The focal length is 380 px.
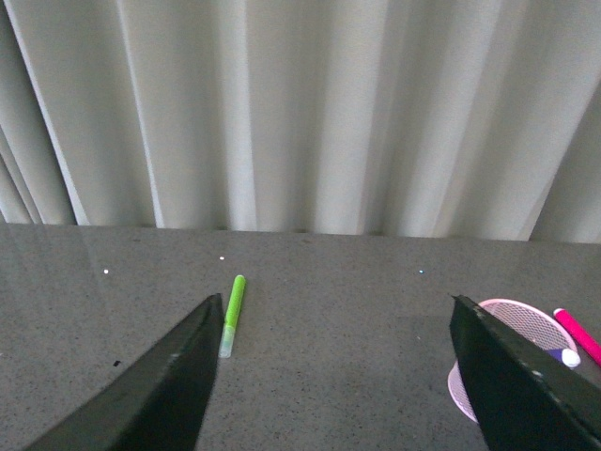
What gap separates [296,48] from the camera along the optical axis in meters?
0.505

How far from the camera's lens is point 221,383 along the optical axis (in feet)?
1.300

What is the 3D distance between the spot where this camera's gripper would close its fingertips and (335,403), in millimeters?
324

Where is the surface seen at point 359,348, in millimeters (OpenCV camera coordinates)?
(71, 140, 447)

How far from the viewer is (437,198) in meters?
0.623

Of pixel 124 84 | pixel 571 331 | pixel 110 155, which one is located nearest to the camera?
pixel 571 331

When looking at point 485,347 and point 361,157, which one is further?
point 361,157

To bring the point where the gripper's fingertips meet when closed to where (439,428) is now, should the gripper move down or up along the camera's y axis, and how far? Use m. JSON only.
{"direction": "down", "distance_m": 0.175}

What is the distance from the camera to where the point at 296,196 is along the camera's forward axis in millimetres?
644

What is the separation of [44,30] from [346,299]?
1.717 ft

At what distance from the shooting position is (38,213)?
63.4cm

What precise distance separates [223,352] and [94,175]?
1.237 ft

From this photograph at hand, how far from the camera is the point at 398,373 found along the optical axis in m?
0.420

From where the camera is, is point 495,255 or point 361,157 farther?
point 495,255

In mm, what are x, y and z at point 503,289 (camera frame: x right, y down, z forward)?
(304, 88, 556)

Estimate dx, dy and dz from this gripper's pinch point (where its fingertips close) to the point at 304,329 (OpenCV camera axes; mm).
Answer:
(-3, 102, 366)

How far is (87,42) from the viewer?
503 mm

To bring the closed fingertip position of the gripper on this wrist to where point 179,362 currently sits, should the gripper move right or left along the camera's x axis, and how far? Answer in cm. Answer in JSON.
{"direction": "left", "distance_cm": 3.2}

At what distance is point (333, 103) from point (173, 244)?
0.335 metres

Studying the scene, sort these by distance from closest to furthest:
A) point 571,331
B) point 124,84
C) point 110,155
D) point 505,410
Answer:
point 505,410 → point 571,331 → point 124,84 → point 110,155

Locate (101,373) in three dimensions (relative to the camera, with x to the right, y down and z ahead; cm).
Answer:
(-21.3, 15.3, 39.9)

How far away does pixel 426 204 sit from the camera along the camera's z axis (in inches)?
24.97

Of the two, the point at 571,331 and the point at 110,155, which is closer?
the point at 571,331

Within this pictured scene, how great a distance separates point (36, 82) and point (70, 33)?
7.9 cm

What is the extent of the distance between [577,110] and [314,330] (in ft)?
1.604

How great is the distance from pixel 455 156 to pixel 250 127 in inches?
12.39

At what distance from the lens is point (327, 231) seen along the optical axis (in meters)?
0.670
